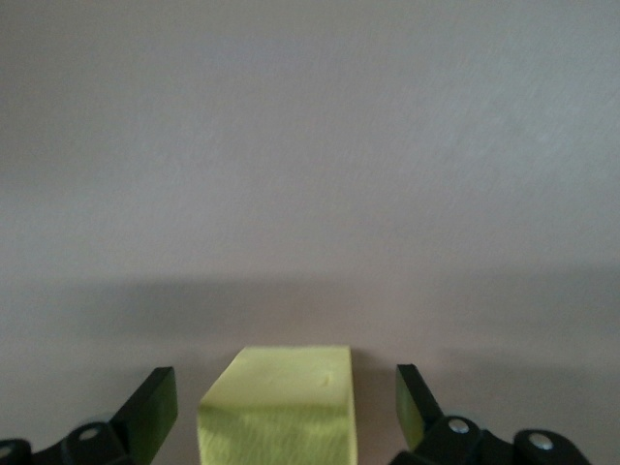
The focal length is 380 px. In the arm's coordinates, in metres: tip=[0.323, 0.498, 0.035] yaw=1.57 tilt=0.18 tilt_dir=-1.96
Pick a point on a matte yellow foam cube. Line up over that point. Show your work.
Matte yellow foam cube: at (279, 408)
Going straight down, the gripper lands at: (287, 370)
Error right in the image ≈ 0.004 m
Error up in the image ≈ -0.001 m
Image right, in the arm's axes = (cos(yaw), sin(yaw)) = (cos(1.57), sin(1.57)) = (0.001, 1.000)
Image up, in the arm's axes = (-sin(yaw), cos(yaw)) = (-1.000, 0.001)
Move = error right × image right + error up × image up = 0.004 × (0.001, 1.000) + (-0.001) × (-1.000, 0.001) = (0.001, 0.004) m
New position = tip + move = (0.323, 0.498) + (0.001, 0.004) = (0.324, 0.502) m
Length of the move = √(0.001² + 0.004²) = 0.004 m
Already lined up (within 0.02 m)? 0.004 < 0.02, so yes
